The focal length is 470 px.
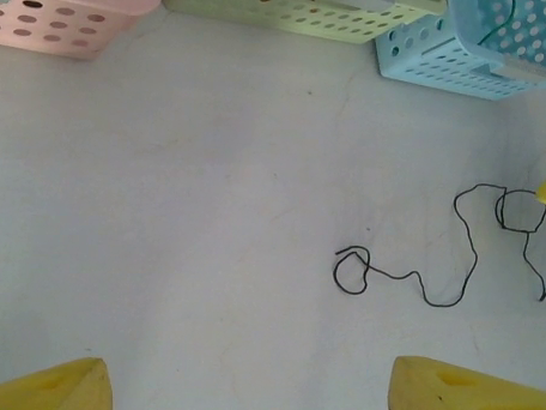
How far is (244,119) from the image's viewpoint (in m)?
0.335

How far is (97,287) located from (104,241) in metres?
0.026

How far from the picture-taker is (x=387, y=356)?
0.377 m

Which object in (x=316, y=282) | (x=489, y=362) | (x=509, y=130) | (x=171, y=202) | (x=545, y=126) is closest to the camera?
(x=171, y=202)

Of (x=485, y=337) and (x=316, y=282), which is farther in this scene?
(x=485, y=337)

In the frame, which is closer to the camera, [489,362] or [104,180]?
[104,180]

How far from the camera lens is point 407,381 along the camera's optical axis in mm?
86

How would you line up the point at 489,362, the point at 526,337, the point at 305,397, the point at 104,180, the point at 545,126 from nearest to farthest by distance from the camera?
the point at 104,180
the point at 305,397
the point at 489,362
the point at 526,337
the point at 545,126

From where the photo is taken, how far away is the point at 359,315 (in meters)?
0.367

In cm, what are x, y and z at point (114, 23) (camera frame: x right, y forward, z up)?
(-7.7, 22.4, 8.8)

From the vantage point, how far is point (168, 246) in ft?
0.935

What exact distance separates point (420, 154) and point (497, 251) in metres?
0.139

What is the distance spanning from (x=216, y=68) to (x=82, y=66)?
0.306 feet

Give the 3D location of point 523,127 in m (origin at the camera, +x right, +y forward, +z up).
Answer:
(0.295, 0.572, 0.091)

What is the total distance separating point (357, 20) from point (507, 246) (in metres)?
0.292

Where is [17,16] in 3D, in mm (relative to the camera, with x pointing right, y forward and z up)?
(-123, 217, 91)

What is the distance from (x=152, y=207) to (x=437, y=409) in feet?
0.766

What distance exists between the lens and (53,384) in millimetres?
78

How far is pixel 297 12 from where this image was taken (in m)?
0.338

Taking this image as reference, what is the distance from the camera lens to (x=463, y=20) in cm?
52.8

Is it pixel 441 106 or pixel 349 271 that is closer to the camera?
pixel 349 271

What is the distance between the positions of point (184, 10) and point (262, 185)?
0.131 m

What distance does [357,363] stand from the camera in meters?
0.358
